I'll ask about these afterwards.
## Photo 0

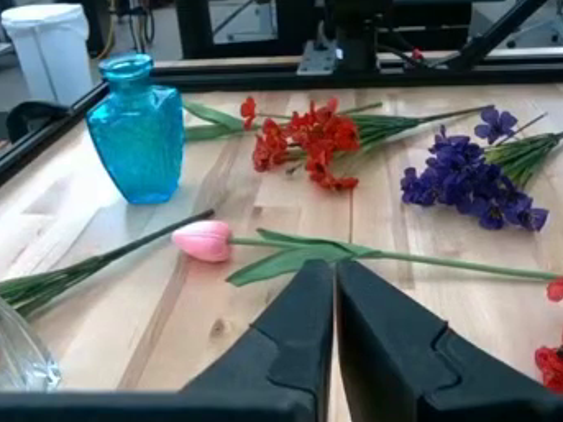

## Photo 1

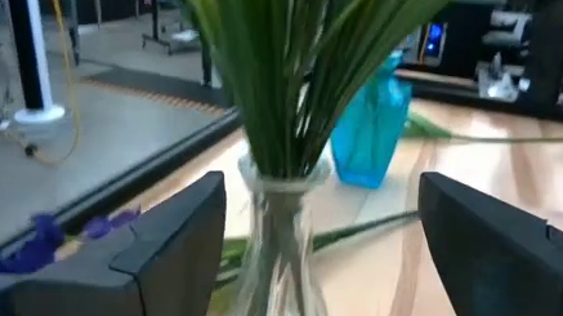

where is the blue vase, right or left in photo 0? Left.
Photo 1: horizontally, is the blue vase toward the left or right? Right.
